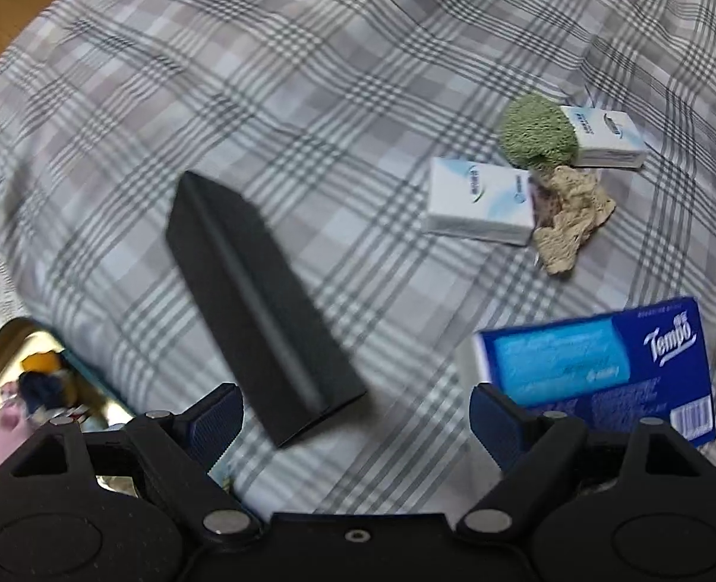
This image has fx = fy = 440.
What depth does the camera see the point at (x=488, y=350) at?
a: 46 cm
b: 21 cm
Answer:
b
Which one is more distant from the lens: the point at (x=268, y=59) or the point at (x=34, y=377)?
a: the point at (x=268, y=59)
b: the point at (x=34, y=377)
Answer:
a
If I'm looking through this camera, how far away is the point at (x=281, y=124)?
a: 237 cm
b: 65 cm
c: 34 cm
d: 124 cm
Answer:
c
How much distance separates the camera from the point at (x=631, y=222)?
a: 56 cm
b: 30 cm
Answer:
b
Is it more than 10 cm from the camera to the point at (x=597, y=234)?
a: No
b: Yes
Answer:
b
Estimate how far from the lens the point at (x=392, y=352) is.
a: 42 cm
b: 107 cm
c: 27 cm
d: 67 cm
Answer:
c
